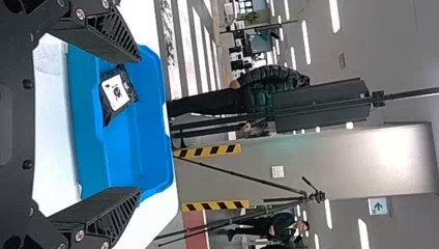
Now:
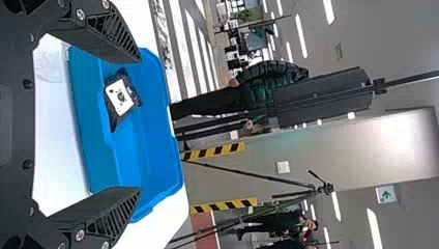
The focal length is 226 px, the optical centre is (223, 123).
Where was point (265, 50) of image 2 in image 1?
[269, 53]
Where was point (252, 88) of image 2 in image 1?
[252, 92]
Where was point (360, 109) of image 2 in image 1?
[358, 120]
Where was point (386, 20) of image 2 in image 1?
[391, 33]
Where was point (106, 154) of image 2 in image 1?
[96, 147]
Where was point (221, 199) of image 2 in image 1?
[213, 199]
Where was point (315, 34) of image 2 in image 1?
[320, 42]
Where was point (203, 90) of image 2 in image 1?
[204, 89]
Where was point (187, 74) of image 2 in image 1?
[190, 70]
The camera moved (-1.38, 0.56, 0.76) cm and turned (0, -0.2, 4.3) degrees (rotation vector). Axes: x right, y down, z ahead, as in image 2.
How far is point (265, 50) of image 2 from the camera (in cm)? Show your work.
In image 1: (269, 53)
Lens distortion: small
Corrected for the turn = (269, 53) rotated by (0, 0.2, -4.3) degrees = (264, 50)
Shift in x = 264 - 265 = -1 px, too small to triangulate
Depth ~ 720.8 cm
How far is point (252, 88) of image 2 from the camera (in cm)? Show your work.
In image 1: (252, 92)
Lens distortion: small
Corrected for the turn = (252, 92) rotated by (0, 0.2, -4.3) degrees = (250, 90)
Shift in x = 250 - 252 = -2 px, too small to triangulate
Depth ~ 236.0 cm
